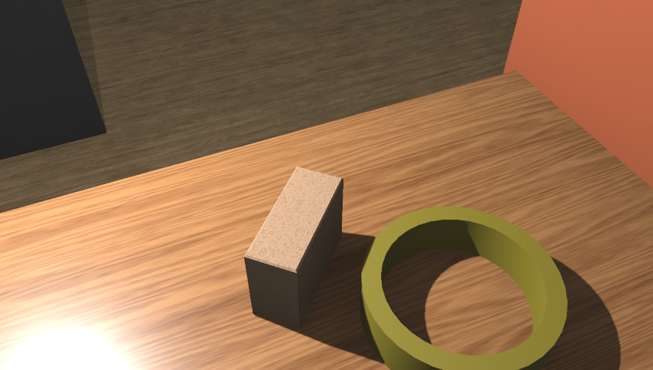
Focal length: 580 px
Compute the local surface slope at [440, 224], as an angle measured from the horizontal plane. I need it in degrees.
90°
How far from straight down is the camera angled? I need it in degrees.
45°
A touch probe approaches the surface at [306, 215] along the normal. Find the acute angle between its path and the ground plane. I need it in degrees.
90°
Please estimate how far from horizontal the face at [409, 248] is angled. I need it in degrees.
90°
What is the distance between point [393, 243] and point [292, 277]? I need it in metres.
0.062 meters
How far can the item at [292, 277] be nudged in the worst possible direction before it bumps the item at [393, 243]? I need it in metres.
0.020 meters
